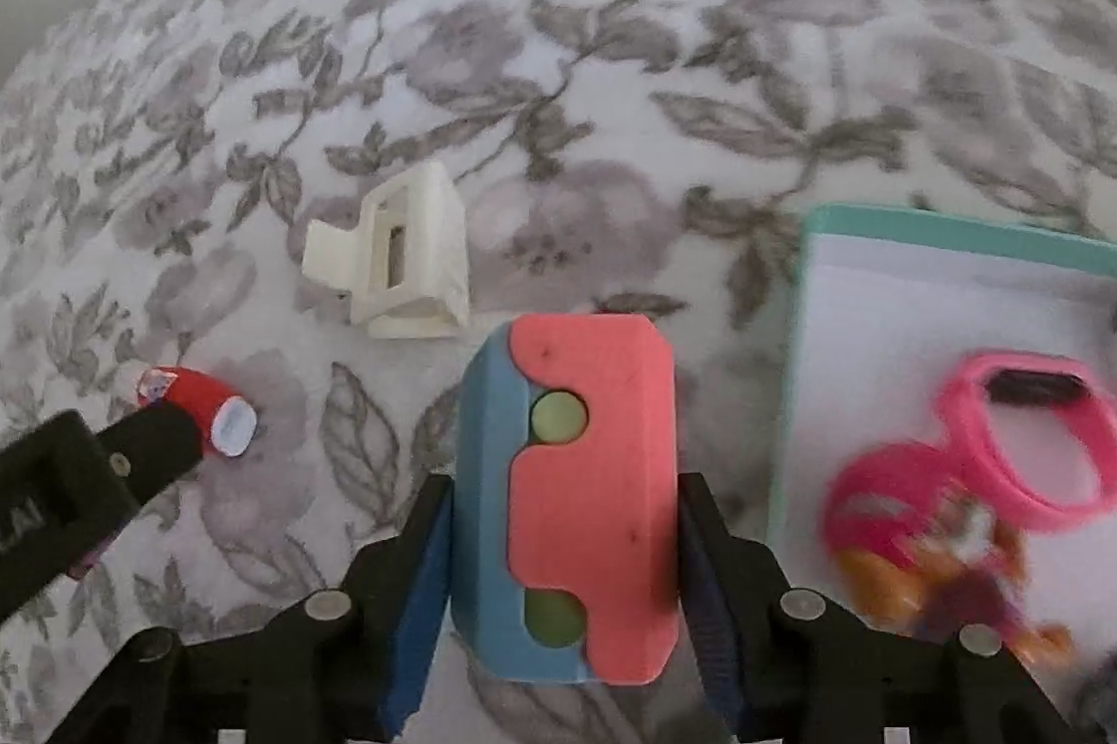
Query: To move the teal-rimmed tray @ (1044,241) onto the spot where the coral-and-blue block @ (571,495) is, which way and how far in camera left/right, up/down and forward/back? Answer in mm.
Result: 141 mm left, then 54 mm down, then 34 mm back
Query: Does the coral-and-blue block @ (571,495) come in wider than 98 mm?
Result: no
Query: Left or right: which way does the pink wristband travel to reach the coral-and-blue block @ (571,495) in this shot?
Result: left
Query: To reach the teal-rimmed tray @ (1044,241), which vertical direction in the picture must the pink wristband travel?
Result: up
